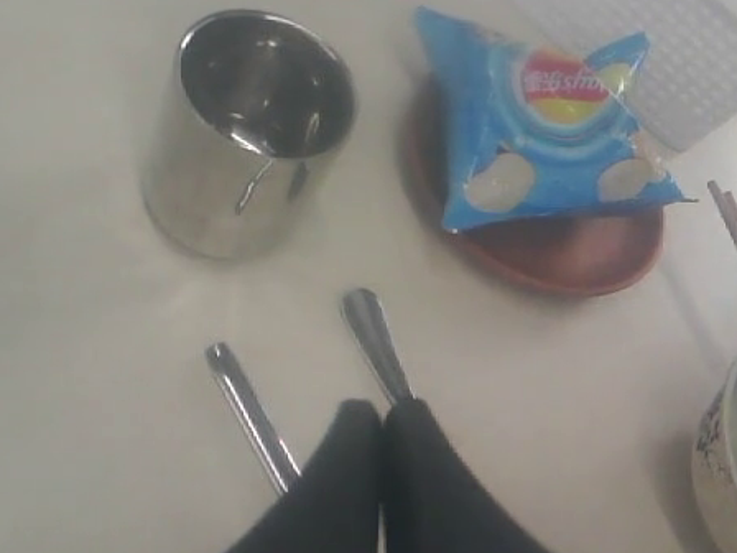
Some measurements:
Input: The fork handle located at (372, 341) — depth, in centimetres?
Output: Close to 35.1 centimetres.
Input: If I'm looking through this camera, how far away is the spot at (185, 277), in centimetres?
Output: Looks like 33.6 centimetres.
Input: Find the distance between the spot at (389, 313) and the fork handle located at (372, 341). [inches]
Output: It comes to 0.8 inches.
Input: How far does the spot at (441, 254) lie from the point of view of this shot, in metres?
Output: Estimated at 0.394 metres.
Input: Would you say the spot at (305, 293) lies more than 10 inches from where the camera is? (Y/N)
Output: Y
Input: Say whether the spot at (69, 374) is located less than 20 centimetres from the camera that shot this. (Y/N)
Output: N
